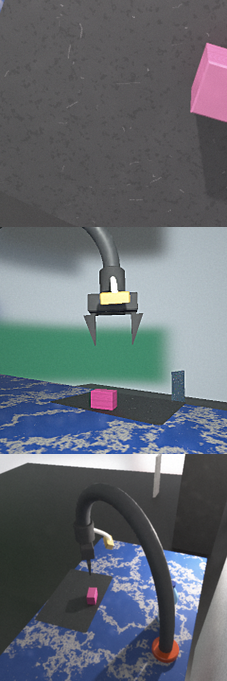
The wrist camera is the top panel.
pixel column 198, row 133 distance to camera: 27.1 cm
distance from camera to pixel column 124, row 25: 24.9 cm
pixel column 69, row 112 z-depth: 28.7 cm
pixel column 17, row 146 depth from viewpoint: 31.0 cm
